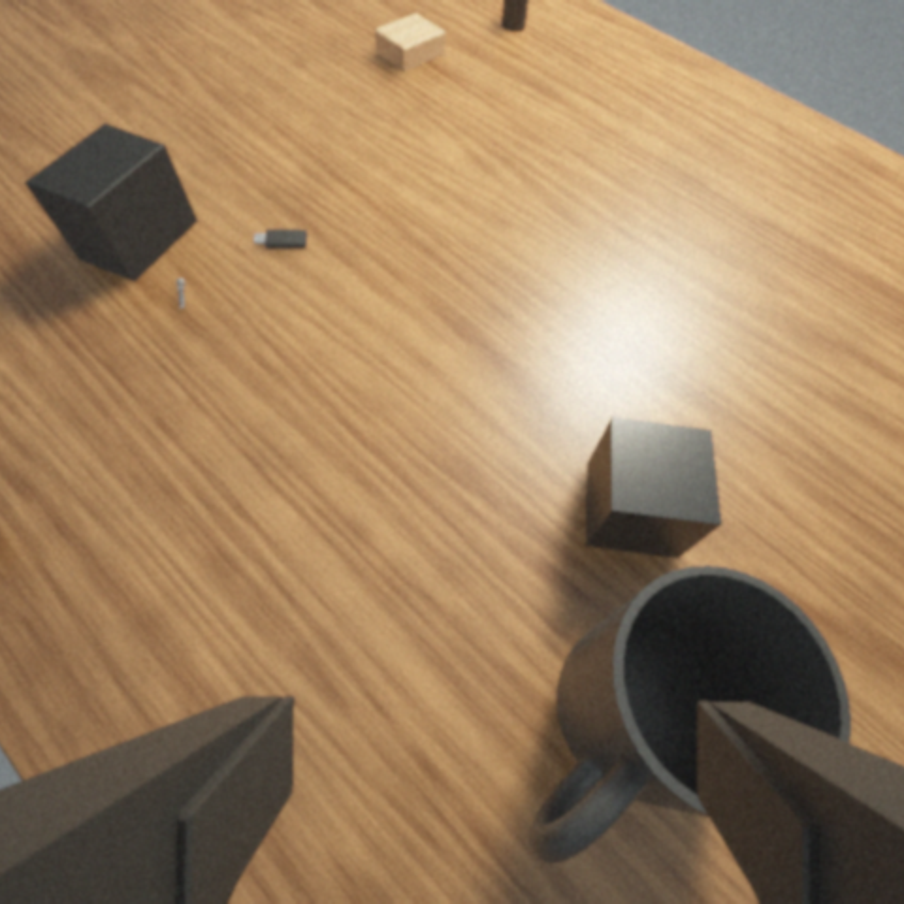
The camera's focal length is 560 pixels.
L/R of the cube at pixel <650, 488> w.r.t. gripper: right
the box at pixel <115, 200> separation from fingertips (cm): 34.4
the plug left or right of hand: left
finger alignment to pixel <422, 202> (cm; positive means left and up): (+5.1, +23.1)
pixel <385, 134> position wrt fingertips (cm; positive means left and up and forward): (+8.4, +29.8, +32.2)
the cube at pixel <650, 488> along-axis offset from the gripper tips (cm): 14.9
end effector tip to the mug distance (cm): 17.9
